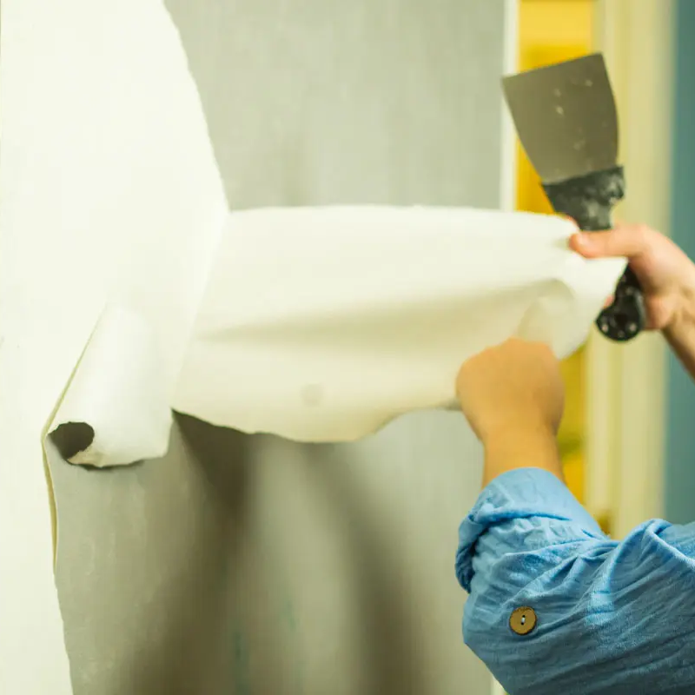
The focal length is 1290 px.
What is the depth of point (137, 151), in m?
0.332
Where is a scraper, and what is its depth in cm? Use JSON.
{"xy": [579, 160], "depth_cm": 38.7}
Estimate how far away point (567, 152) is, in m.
0.387
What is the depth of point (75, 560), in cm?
31.4
